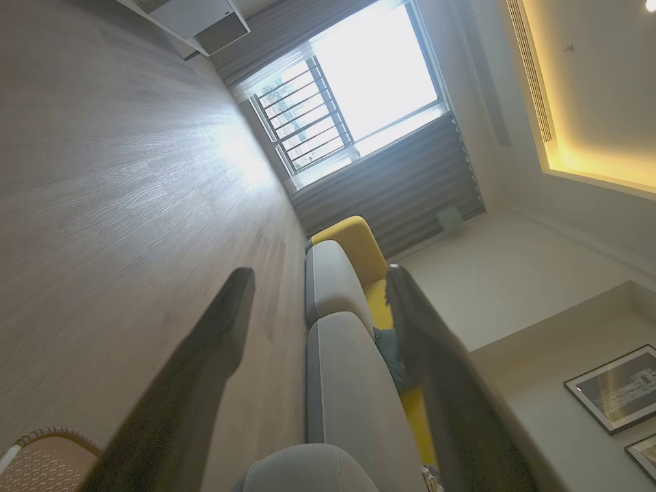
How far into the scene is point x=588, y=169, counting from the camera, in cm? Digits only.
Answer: 251.2
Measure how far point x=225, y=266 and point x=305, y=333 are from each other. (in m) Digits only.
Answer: 0.807
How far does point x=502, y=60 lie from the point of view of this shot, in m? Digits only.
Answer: 2.763
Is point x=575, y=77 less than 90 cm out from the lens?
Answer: nope
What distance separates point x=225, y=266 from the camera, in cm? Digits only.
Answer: 141.2
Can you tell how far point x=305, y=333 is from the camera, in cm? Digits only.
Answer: 202.1
